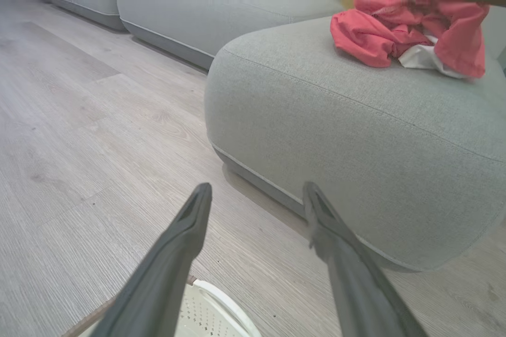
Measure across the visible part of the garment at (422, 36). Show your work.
Real size ≈ 22.7 cm
Edge pixels: (330, 30), (483, 40)
Size in the image = √((483 - 330)² + (40 - 30)²) = 153 px
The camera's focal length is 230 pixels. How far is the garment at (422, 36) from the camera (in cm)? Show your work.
Depth = focal length × real size / size in the image = 230 × 22.7 / 153 = 34.1 cm
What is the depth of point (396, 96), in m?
0.337
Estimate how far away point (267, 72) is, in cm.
42.3
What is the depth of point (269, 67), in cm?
42.3
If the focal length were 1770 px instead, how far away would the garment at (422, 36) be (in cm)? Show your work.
Depth = focal length × real size / size in the image = 1770 × 22.7 / 153 = 262.6 cm
